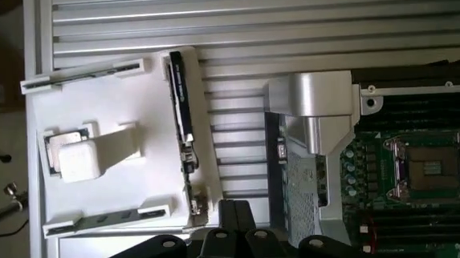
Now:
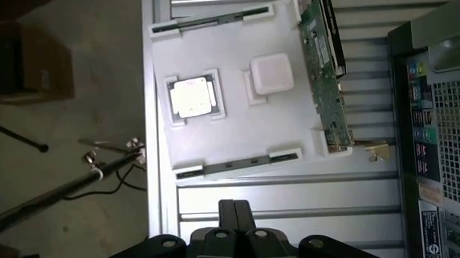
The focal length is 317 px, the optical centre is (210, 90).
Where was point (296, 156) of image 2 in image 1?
[164, 213]
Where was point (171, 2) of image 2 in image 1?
[53, 52]
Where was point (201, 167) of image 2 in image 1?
[72, 223]
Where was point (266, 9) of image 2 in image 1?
[138, 65]
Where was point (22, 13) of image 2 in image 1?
out of view
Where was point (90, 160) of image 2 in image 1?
[11, 192]
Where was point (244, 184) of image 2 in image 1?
[123, 235]
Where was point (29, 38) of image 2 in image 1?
out of view
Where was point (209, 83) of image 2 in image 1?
[84, 138]
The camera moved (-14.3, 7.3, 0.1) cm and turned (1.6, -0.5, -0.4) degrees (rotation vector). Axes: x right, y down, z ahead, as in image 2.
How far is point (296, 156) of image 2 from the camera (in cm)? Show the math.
In image 1: (164, 213)
Lens distortion: small
Corrected for the turn = (164, 213) rotated by (-1.6, 0.5, 0.4) degrees = (165, 223)
Shift in x = 165 - 296 = -131 px
Pixels from centre = 165 - 210 = -45 px
Depth = (focal length * move right - pixels from centre * move ahead) / shift = (317 * (-14.3) - (-45) * 0.1) / (-131) = (-4533.1 - (-4.5)) / (-131) = -4528.6 / (-131) = 34.6 cm
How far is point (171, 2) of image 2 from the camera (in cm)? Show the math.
In image 1: (53, 52)
Lens distortion: small
Corrected for the turn = (53, 52) rotated by (-1.6, 0.5, 0.4) degrees = (57, 60)
Shift in x = 57 - 171 = -114 px
Pixels from centre = 57 - 210 = -153 px
Depth = (focal length * move right - pixels from centre * move ahead) / shift = (317 * (-14.3) - (-153) * 0.1) / (-114) = (-4533.1 - (-15.3)) / (-114) = -4517.8 / (-114) = 39.6 cm
